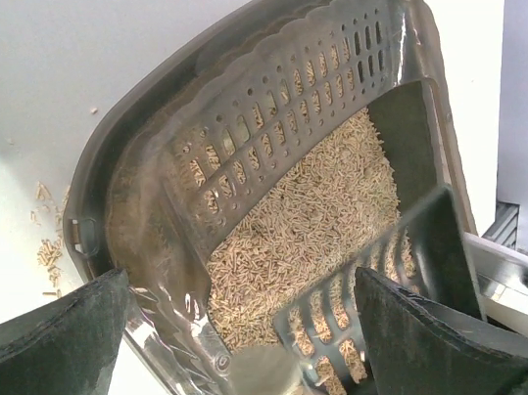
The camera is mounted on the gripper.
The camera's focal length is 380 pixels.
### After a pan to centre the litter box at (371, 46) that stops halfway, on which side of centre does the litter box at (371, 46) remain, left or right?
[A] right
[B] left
[A]

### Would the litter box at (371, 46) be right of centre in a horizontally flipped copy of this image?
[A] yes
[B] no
[B]

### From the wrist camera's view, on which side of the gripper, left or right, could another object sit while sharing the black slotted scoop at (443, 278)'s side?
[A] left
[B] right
[B]

